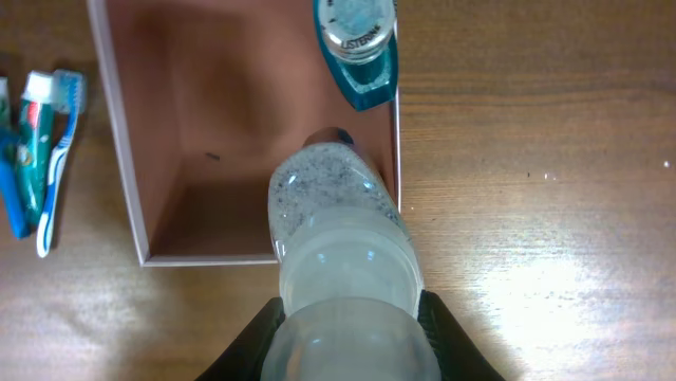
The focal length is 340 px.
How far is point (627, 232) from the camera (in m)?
0.330
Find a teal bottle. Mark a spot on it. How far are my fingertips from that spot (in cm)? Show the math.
Where the fingertips would meet: at (334, 315), depth ≈ 9.5 cm
Teal bottle: at (359, 42), depth ≈ 13.7 cm
Forward = object depth - fingertip depth = 13.7 - 9.5 = 4.2 cm
Right of the fingertips ≈ 1.0 cm
Down from the fingertips ≈ -9.3 cm
Total distance = sqrt(forward^2 + right^2 + down^2) = sqrt(4.2^2 + 1.0^2 + (-9.3)^2) = 10.3 cm
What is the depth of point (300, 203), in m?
0.117
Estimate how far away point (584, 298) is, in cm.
34.6
